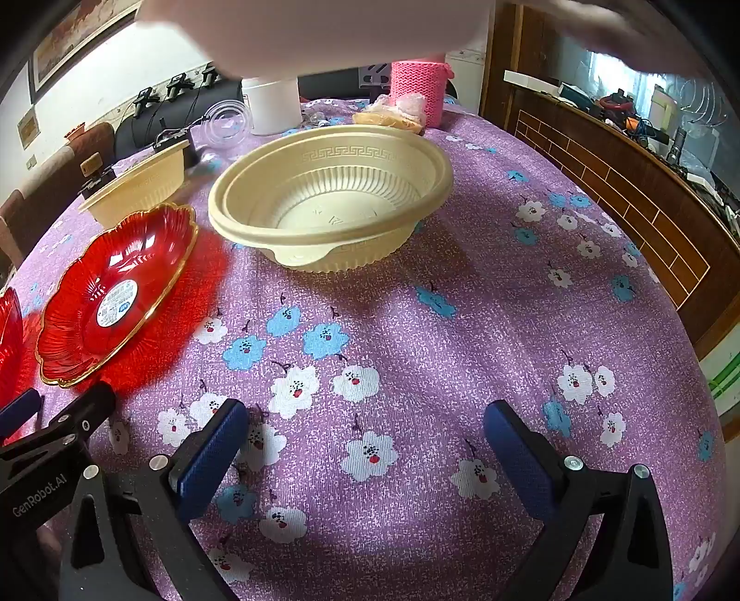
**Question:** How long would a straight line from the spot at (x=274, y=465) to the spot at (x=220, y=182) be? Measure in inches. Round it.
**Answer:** Approximately 6 in.

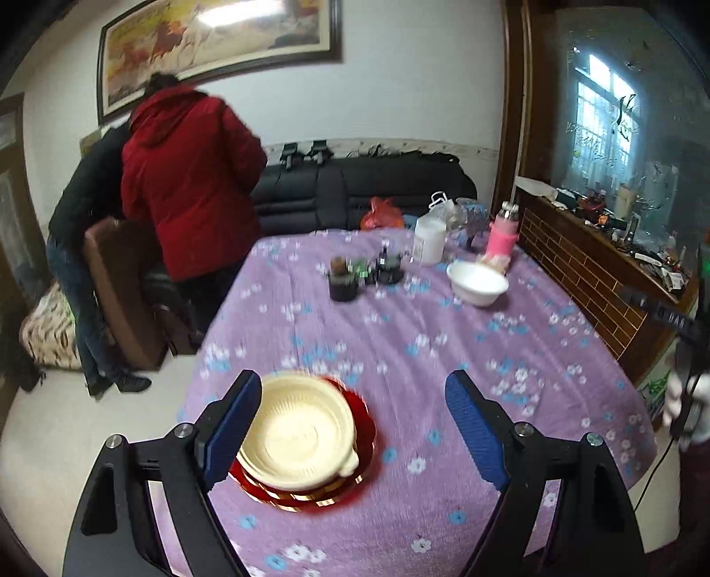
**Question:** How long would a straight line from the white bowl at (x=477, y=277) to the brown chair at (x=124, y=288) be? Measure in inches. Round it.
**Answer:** Approximately 59 in.

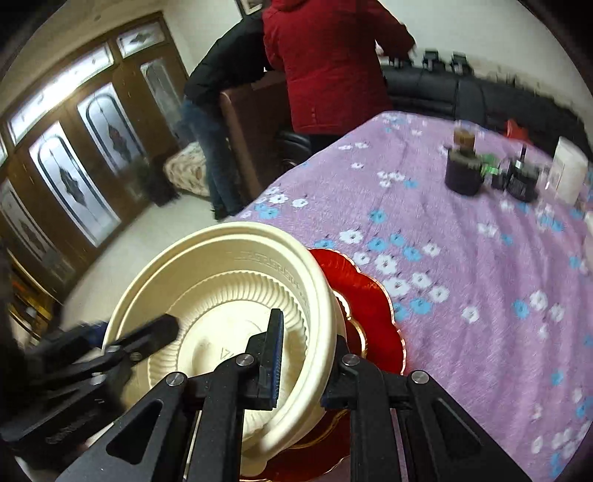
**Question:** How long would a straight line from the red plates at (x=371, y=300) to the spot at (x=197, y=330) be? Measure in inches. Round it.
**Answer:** Approximately 5 in.

